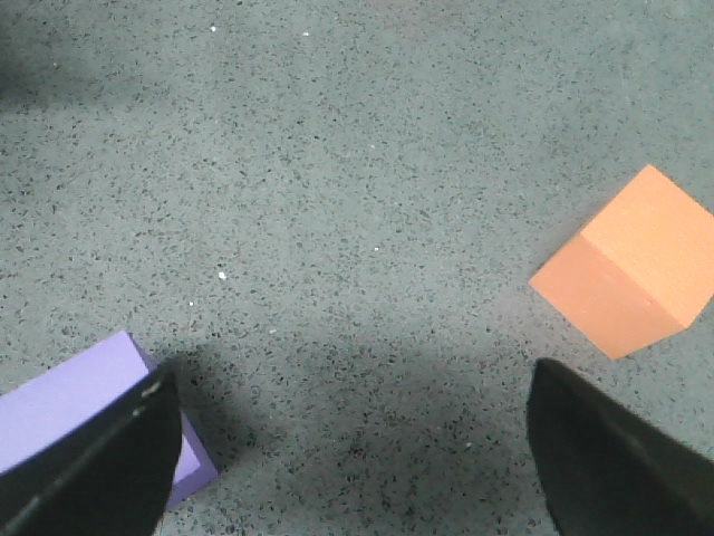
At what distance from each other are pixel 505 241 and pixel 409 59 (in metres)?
0.14

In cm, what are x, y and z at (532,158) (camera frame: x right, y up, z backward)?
(11.1, 6.0, -34.1)

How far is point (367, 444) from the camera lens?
261 mm

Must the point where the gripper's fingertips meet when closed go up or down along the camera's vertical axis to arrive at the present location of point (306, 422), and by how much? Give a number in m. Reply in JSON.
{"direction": "down", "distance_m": 0.047}

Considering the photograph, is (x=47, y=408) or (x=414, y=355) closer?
(x=47, y=408)

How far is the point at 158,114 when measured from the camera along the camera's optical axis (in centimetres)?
32.0

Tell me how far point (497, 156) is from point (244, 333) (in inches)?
7.28

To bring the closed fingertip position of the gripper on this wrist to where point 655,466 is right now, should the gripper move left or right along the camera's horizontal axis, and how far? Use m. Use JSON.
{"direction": "right", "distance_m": 0.038}

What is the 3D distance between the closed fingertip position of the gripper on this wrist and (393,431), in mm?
158

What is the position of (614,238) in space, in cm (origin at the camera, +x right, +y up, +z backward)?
(11.8, 0.8, -25.1)

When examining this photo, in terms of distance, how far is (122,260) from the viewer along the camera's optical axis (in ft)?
0.93

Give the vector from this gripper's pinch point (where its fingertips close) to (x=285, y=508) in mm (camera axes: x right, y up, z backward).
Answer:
(-33, -80, -129)

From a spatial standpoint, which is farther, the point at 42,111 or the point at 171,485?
the point at 42,111

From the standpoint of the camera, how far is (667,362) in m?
0.30

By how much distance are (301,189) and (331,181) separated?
1.8 cm

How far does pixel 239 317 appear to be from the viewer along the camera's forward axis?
277mm

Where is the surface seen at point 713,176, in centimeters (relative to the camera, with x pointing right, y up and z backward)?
(22.9, 5.0, -35.3)

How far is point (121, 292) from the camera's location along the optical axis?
275mm

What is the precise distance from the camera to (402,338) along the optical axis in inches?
11.17

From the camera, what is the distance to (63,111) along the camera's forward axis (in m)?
0.31

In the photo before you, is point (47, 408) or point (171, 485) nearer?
point (171, 485)

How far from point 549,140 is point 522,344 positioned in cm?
13.7

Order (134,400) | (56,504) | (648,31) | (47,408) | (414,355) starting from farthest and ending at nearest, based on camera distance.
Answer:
(648,31) > (414,355) > (47,408) > (134,400) > (56,504)

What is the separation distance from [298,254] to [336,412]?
0.279ft

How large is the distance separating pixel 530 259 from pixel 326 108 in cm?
15.1

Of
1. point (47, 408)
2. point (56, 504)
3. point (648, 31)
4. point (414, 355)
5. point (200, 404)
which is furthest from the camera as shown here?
point (648, 31)

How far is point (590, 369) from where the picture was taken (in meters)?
0.29
